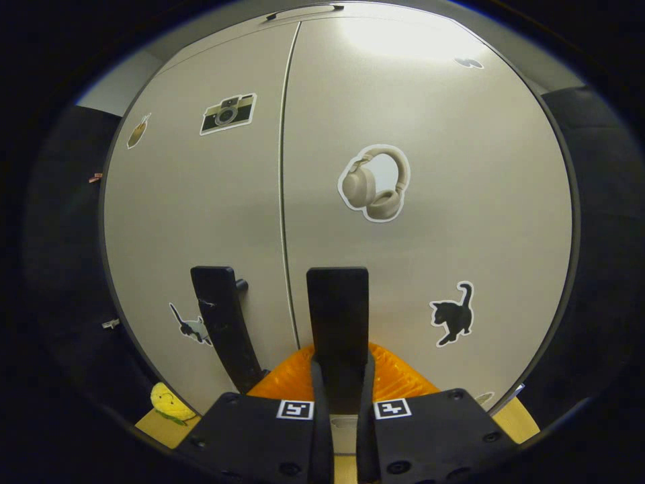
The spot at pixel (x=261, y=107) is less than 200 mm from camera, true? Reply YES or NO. YES
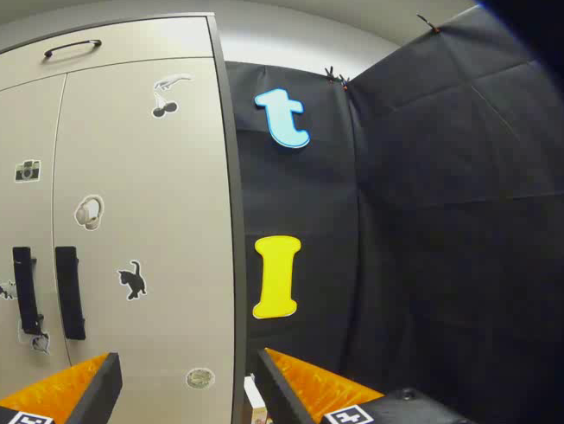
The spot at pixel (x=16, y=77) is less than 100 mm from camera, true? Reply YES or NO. NO
